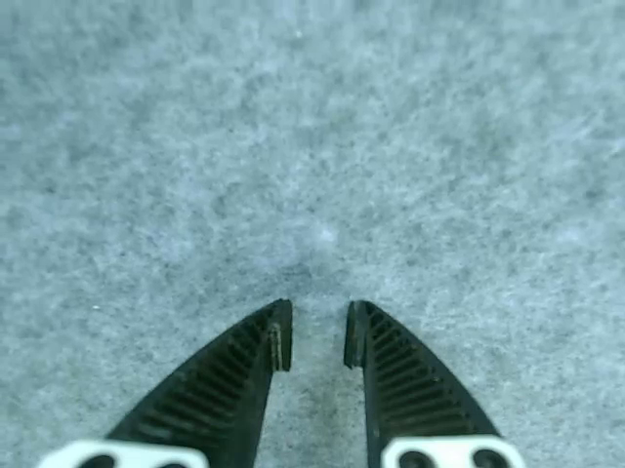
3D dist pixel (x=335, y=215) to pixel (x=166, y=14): 2 inches
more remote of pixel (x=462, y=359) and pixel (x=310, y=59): Pixel (x=462, y=359)
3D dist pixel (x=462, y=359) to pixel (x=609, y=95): 3 inches
